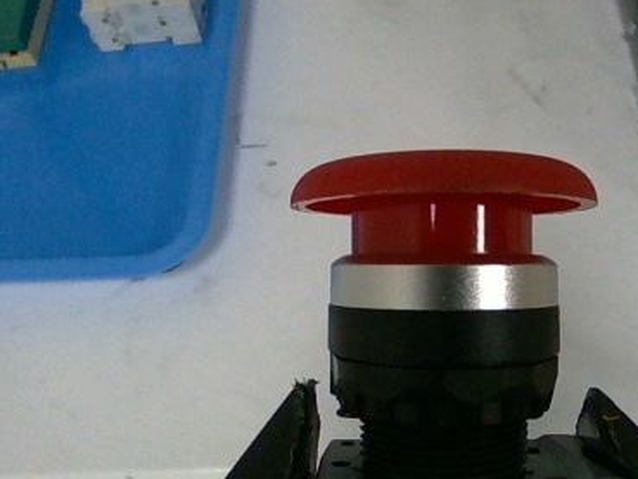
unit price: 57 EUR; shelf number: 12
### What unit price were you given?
57 EUR

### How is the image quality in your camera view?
The image is a bit grainy, but the main objects are clear enough to make out.

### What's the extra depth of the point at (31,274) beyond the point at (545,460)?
31.0 cm

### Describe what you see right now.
A red mushroom-head push button with a black base is between my gripper's fingers above a whitish surface, with part of a blue tray holding some items at the upper left.

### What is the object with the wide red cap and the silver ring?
It is a red mushroom-head push button, like those used for emergency stops.

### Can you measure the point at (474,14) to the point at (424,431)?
47.6 cm

